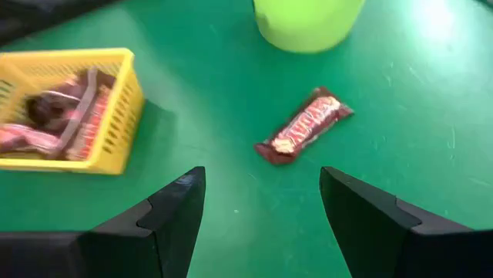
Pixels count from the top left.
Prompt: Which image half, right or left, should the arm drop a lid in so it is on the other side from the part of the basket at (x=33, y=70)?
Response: Right.

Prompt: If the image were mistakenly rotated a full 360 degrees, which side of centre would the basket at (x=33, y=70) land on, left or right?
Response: Left.

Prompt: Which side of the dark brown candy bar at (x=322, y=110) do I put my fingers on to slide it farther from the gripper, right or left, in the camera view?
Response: Left.

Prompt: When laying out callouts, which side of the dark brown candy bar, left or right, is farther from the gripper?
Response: Right.

